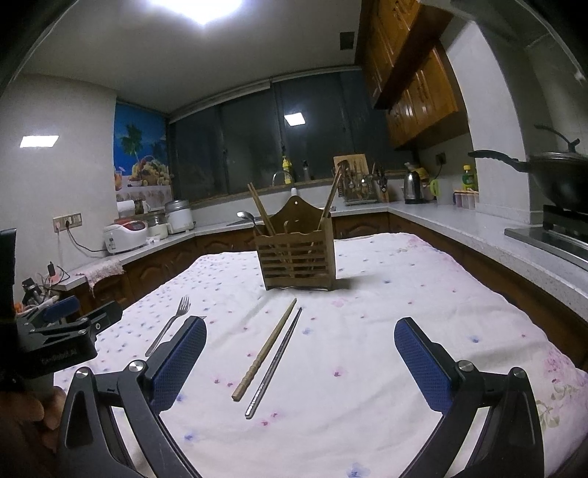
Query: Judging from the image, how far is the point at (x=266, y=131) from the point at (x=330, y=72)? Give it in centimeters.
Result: About 94 centimeters
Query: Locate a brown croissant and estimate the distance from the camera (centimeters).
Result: Brown croissant not found
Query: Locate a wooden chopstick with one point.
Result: (x=265, y=349)
